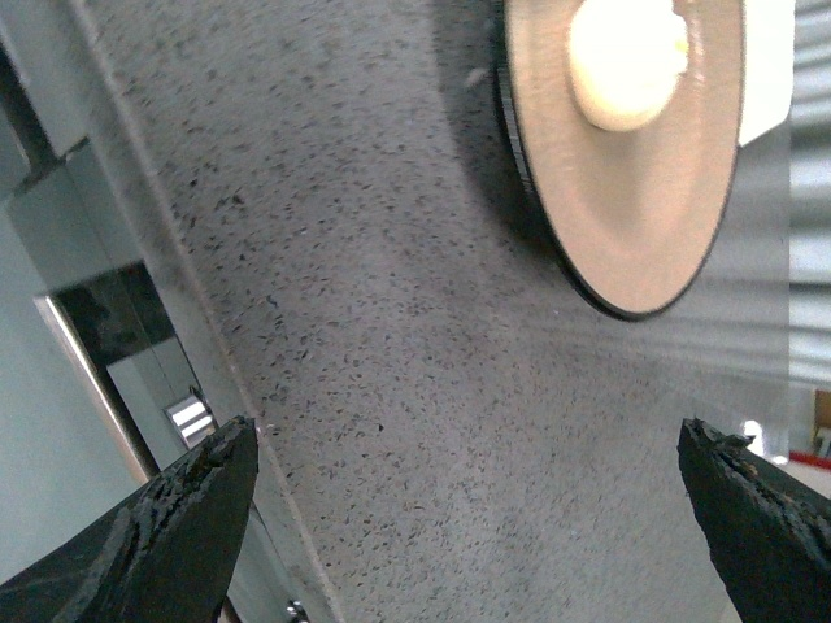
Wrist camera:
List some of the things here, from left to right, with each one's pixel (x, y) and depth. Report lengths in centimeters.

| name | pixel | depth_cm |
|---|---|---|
| pale yellow round food | [627, 59] | 19.5 |
| brown plate | [634, 217] | 25.4 |

